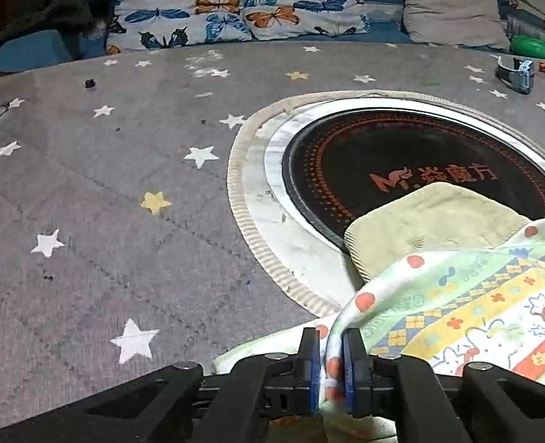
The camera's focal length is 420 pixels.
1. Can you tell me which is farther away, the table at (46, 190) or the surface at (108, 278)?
table at (46, 190)
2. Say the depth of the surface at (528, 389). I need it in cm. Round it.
7
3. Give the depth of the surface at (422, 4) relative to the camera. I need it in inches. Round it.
72
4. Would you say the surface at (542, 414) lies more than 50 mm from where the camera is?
yes
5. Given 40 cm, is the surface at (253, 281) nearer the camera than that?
yes
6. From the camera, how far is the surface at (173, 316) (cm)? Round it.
20
